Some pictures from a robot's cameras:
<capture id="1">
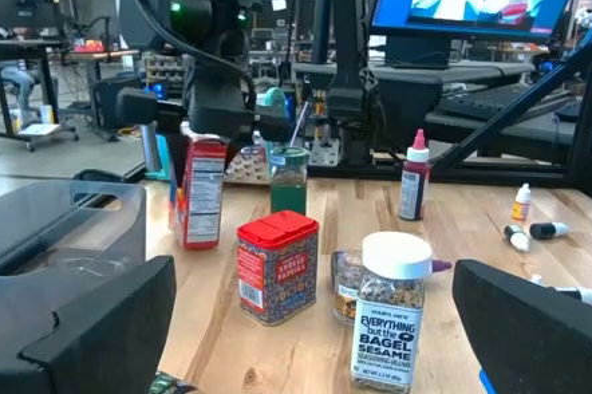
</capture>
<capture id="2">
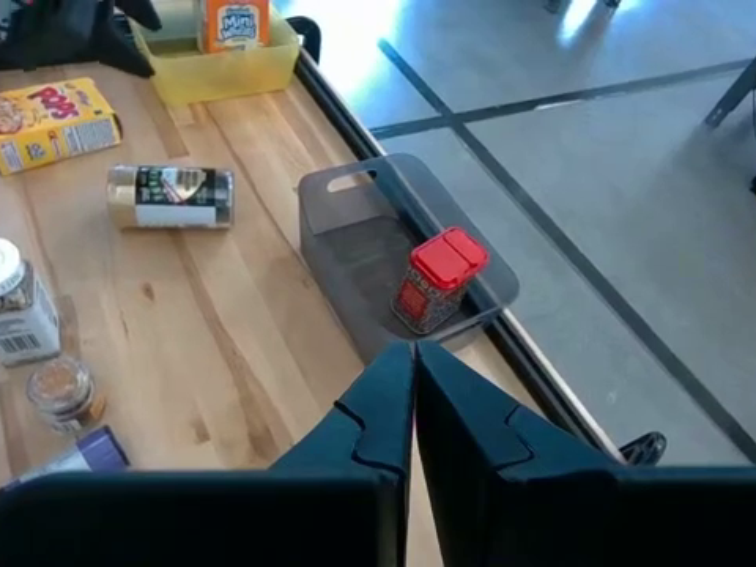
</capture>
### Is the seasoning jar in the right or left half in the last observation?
left

